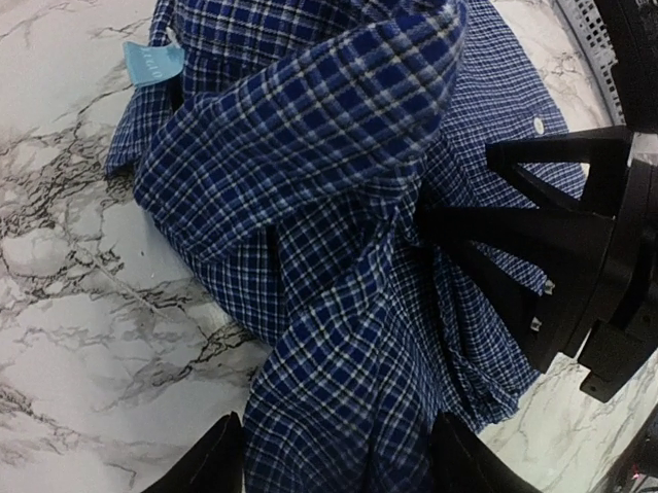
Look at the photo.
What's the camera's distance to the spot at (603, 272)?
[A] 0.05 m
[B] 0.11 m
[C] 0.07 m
[C] 0.07 m
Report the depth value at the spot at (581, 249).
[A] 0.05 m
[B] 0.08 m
[B] 0.08 m
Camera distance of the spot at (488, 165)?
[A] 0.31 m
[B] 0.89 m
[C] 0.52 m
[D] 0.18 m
[D] 0.18 m
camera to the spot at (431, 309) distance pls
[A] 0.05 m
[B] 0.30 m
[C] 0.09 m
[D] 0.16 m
[D] 0.16 m
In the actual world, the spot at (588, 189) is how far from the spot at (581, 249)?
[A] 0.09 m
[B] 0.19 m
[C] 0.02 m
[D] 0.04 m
[A] 0.09 m
